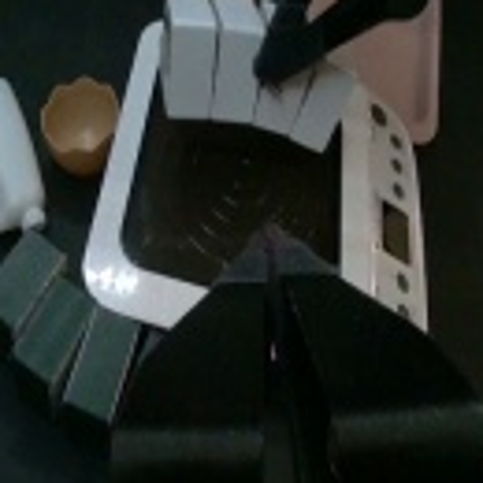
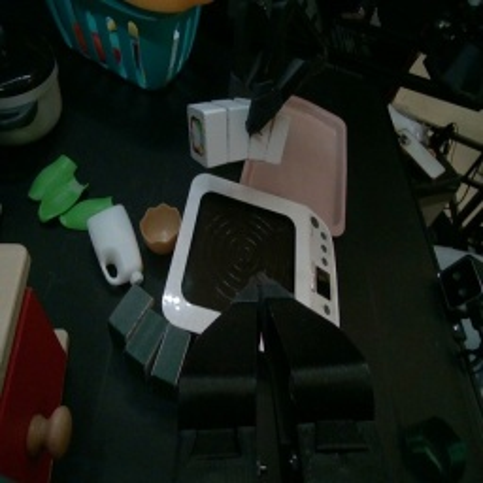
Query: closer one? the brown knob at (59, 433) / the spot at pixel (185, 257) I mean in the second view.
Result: the brown knob at (59, 433)
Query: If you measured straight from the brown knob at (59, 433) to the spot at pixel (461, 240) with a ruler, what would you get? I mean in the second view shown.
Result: 82.2 inches
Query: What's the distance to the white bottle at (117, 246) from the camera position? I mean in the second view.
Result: 12.0 inches
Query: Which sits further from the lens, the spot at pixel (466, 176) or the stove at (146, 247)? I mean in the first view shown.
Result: the spot at pixel (466, 176)
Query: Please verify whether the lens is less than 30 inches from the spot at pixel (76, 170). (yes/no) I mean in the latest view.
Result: yes
